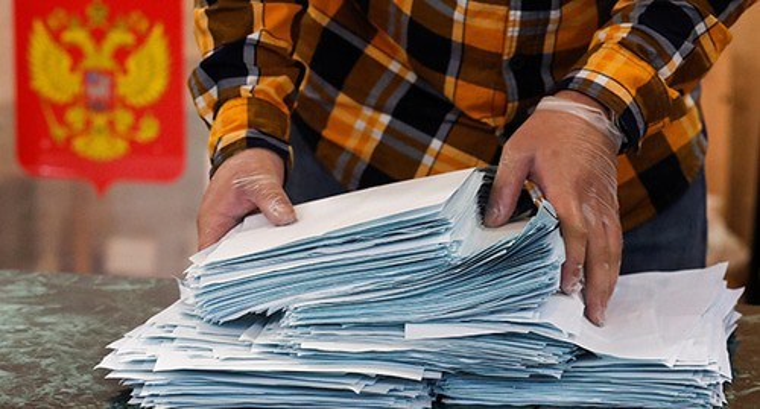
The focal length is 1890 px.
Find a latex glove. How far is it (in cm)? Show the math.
Location: (570, 195)
Edge pixels: (537, 110), (604, 317)
Apparent size = √((604 − 537)² + (317 − 110)²) = 218 px
Physical size ≈ 18.0 cm
Distance = focal length × physical size ÷ apparent size = 1890 × 18.0 ÷ 218 = 156.1 cm
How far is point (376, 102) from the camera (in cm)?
197.6
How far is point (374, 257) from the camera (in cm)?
143.4
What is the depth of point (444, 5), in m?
1.87
